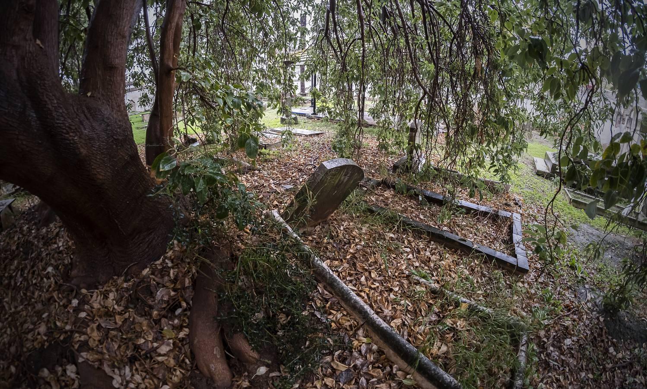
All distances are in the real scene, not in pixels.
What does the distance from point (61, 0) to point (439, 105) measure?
3.76m

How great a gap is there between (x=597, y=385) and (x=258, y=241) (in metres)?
3.08

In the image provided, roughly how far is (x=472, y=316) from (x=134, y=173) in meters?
2.84

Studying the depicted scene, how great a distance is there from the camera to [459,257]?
3635mm

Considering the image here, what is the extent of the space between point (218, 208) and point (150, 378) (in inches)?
44.2

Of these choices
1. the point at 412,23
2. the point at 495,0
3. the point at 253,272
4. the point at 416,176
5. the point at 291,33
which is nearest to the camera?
the point at 253,272

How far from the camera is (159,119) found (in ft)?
9.50

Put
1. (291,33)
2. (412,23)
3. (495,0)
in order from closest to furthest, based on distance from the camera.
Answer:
(495,0) → (412,23) → (291,33)

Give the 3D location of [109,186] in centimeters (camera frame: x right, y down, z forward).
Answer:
(-136, -5, 210)

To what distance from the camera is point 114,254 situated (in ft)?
7.88

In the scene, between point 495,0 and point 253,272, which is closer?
point 253,272

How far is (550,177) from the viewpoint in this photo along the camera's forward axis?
6.79 metres

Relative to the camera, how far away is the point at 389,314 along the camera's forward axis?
271 centimetres

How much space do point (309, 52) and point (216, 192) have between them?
3.77m

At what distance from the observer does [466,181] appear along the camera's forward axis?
11.6 ft

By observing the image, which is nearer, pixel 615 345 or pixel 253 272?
pixel 253 272

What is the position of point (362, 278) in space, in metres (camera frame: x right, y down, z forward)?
(0.35, 0.77, 3.02)

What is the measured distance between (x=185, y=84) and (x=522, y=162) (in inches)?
289

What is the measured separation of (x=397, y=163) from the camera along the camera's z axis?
5.54 m

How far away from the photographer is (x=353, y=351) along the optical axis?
240cm

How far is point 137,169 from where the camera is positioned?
2.26m

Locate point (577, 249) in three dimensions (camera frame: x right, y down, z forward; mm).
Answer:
(3386, 728, 4395)

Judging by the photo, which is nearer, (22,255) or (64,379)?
(64,379)
